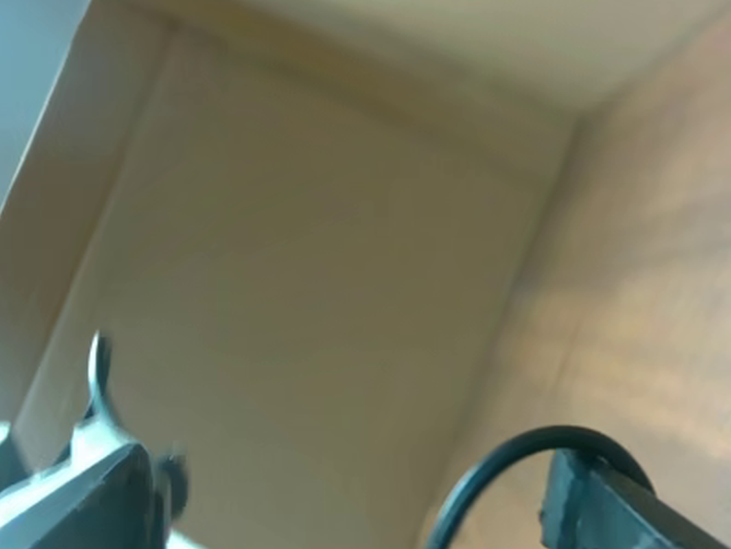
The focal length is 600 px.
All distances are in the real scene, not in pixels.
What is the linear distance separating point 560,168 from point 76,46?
2.414 ft

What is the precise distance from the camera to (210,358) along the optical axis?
33.78 inches

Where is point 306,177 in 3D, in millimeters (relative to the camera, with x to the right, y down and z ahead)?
(-85, -140, 860)

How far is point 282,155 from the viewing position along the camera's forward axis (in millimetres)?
862

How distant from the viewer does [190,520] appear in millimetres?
857

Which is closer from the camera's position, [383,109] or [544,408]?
[544,408]

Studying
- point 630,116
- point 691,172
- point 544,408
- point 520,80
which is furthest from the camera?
point 520,80

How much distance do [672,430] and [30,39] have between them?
8.013 feet

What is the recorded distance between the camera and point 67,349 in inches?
34.08

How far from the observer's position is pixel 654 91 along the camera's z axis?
63.0cm

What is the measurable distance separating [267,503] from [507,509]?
1.273 feet

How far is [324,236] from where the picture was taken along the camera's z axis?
0.86m

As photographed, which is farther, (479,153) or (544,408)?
(479,153)

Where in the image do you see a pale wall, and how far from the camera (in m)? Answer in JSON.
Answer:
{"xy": [310, 256], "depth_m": 0.857}

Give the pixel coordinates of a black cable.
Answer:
(485, 474)

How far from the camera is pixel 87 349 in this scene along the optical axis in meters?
0.86

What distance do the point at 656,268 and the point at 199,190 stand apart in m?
0.62

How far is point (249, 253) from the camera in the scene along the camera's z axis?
86.0 centimetres

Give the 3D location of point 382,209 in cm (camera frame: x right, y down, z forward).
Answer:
(2.4, -9.4, 85.6)
